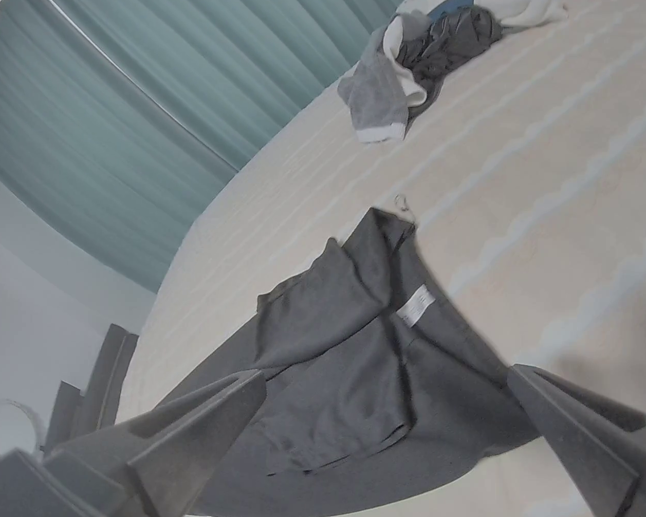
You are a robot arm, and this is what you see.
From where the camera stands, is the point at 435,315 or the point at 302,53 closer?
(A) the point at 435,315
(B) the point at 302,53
(A)
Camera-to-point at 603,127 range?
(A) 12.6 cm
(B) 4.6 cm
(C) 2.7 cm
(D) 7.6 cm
(A)
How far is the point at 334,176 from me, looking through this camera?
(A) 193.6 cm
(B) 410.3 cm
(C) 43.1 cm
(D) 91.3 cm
(C)
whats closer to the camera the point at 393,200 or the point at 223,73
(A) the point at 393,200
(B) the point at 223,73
(A)
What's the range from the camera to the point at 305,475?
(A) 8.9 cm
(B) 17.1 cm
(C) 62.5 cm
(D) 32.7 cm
(B)
